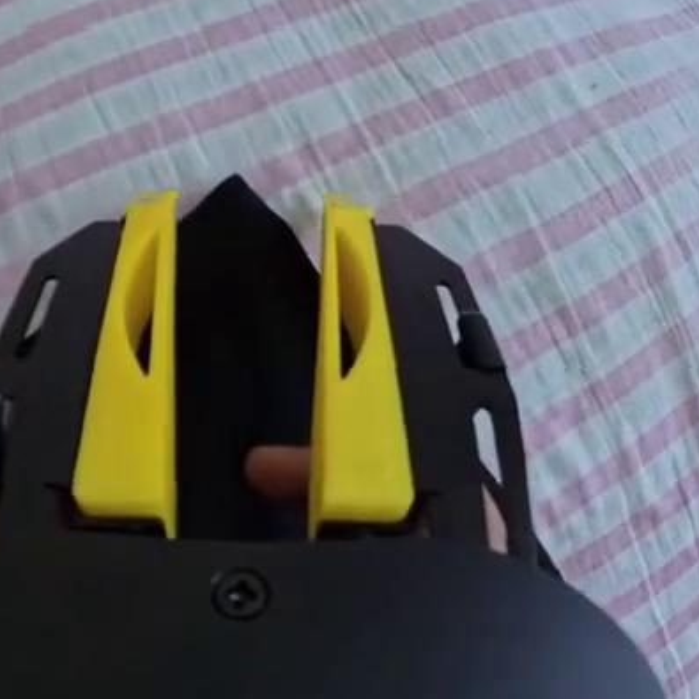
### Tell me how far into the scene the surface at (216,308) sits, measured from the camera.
0.170m

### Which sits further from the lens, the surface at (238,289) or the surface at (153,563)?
the surface at (238,289)

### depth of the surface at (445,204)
0.185m

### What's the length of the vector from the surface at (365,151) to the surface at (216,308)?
0.082m

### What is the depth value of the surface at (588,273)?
0.195m

